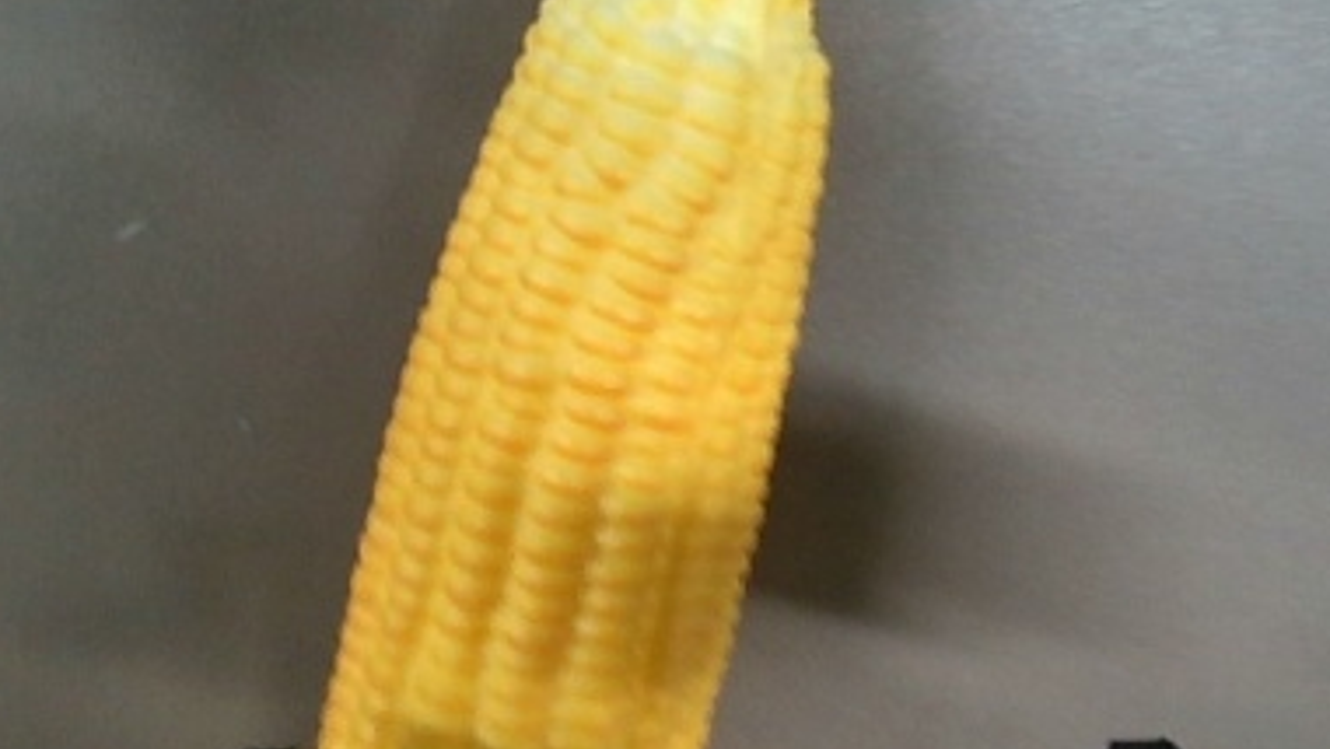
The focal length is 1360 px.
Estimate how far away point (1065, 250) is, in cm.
18.4
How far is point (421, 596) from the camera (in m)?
0.15
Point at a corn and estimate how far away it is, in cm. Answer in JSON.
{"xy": [565, 516], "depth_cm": 14.8}
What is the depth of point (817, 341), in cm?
18.8
